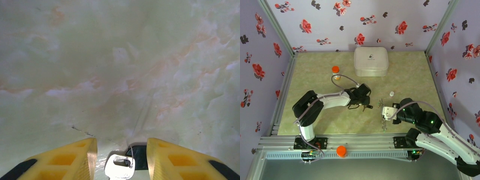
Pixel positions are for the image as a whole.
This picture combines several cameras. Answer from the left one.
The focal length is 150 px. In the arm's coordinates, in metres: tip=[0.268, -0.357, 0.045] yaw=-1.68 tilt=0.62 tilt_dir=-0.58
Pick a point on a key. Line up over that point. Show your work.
Key: pixel (120, 167)
Where the gripper would land: (111, 126)
Offset right in the picture ≈ 0.009 m
Offset up in the picture ≈ -0.035 m
Picture right, in the arm's axes = (cos(yaw), sin(yaw)) = (cos(-1.68), sin(-1.68)) = (-0.109, -0.994)
Picture up, in the arm's axes = (-sin(yaw), cos(yaw)) = (0.994, -0.109)
Move = offset right × picture right + offset up × picture up = 0.009 × (-0.109, -0.994) + (-0.035) × (0.994, -0.109) = (-0.036, -0.005) m
Target = tip + move = (0.268, -0.357) + (-0.036, -0.005) = (0.232, -0.362) m
Distance to move = √((-0.036)² + (-0.005)²) = 0.036 m
Lined up to begin with (within 0.02 m)? 0.036 ≥ 0.02, so no
